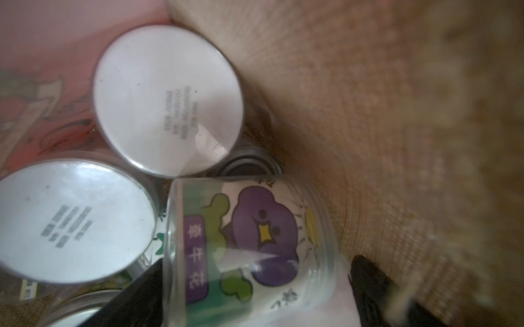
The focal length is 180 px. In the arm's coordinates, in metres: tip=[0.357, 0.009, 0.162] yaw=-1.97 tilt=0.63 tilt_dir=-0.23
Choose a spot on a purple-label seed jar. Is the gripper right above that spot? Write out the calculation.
Purple-label seed jar: at (255, 241)
Where the gripper would land: (262, 266)
Gap right in the picture: about -0.001 m
Gap up in the picture: about 0.016 m
Picture right, in the arm's axes = (cos(yaw), sin(yaw)) = (cos(-1.97), sin(-1.97)) = (-0.389, -0.921)
Picture up, in the arm's axes = (-sin(yaw), cos(yaw)) = (0.921, -0.389)
Move = gap right * picture right + gap up * picture up = -0.001 * (-0.389, -0.921) + 0.016 * (0.921, -0.389) = (0.015, -0.005) m
Target = tip + move = (0.357, 0.009) + (0.015, -0.005) = (0.372, 0.004) m
Distance to move = sqrt(0.015^2 + (-0.005)^2) = 0.016 m
Lined up (within 0.02 m)? 0.016 < 0.02, so yes
